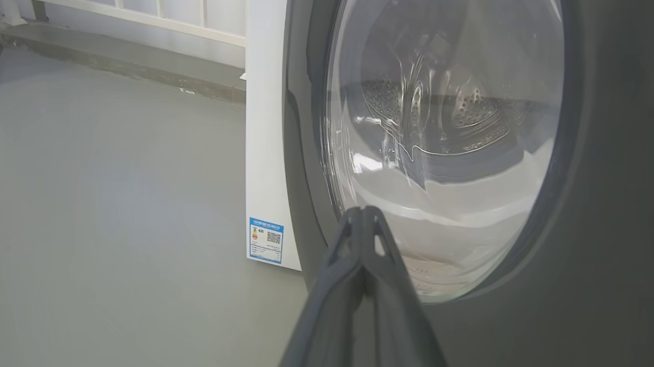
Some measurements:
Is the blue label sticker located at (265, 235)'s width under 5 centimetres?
nope
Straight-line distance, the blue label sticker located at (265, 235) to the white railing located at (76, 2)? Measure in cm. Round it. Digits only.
131
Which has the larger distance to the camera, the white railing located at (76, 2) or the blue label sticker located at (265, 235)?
white railing
